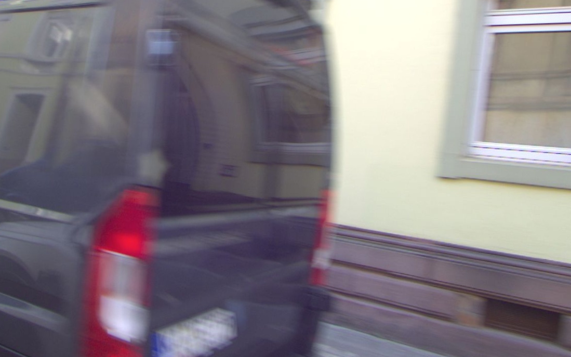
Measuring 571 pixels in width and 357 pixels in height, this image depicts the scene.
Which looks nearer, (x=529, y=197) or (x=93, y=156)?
(x=93, y=156)

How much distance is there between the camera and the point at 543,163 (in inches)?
194

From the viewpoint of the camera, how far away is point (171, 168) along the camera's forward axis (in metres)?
1.70

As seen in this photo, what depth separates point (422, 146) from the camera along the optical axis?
520cm

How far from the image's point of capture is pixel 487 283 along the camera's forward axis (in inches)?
187

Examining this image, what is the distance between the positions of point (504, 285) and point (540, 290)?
259 millimetres

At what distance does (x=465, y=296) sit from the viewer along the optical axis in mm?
4852

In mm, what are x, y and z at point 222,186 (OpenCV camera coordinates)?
(-252, 31, 2021)

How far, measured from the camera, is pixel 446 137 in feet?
16.7

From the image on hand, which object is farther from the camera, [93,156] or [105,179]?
[105,179]

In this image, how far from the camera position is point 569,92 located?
5.41m

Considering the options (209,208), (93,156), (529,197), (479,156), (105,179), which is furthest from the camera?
(479,156)

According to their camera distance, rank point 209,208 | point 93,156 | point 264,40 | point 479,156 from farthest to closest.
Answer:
point 479,156 → point 264,40 → point 209,208 → point 93,156

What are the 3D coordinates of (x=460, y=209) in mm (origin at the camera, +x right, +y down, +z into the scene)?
(1584, 270, 5017)

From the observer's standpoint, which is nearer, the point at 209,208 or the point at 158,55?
the point at 158,55

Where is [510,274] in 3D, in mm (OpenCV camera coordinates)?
(1884, 786, 4701)

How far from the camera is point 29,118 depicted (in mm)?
1651

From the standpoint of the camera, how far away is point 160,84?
150 centimetres

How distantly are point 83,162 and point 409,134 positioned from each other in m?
4.14

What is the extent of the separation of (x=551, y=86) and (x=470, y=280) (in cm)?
214

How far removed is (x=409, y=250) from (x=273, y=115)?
301cm

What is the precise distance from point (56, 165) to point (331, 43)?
6.46ft

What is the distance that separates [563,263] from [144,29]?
14.5 ft
